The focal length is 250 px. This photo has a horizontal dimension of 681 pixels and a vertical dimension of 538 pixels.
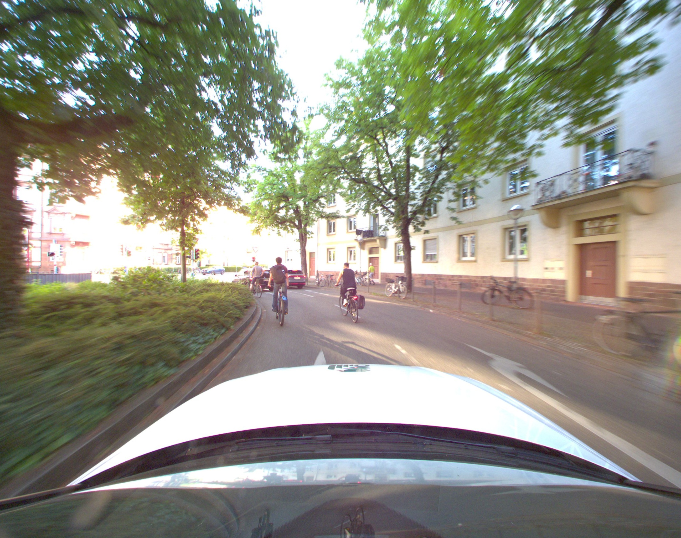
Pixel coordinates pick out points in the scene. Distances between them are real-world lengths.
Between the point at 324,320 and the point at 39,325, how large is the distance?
559 centimetres

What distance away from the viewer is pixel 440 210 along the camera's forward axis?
16.9 metres

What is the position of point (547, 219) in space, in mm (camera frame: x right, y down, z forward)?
(8114, -1902, 10206)

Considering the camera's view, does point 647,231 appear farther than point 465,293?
No

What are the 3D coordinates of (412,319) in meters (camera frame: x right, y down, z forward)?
(2.03, 1.55, 7.75)

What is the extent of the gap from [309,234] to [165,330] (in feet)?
72.2

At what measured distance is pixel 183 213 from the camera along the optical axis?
12292 millimetres

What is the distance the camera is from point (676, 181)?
7166 millimetres

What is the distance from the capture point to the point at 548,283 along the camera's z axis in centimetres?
1072

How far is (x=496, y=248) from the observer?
13.2 m

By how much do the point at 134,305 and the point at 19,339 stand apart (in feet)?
8.10

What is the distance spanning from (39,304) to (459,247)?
16.6m

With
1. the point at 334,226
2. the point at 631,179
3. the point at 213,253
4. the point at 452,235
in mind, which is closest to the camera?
the point at 631,179

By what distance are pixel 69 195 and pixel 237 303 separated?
161 inches

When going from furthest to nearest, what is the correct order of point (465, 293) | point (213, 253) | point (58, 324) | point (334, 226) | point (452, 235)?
1. point (213, 253)
2. point (334, 226)
3. point (452, 235)
4. point (465, 293)
5. point (58, 324)

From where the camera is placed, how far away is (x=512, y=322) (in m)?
6.93

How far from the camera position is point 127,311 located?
525 centimetres

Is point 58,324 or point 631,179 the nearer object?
point 58,324

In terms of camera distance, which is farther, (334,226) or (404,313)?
(334,226)

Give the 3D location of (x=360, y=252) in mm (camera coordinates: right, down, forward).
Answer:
(1239, -1181, 20422)

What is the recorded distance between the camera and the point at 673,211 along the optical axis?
7222 millimetres

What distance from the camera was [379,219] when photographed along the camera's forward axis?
2229cm

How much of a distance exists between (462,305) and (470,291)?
527 centimetres
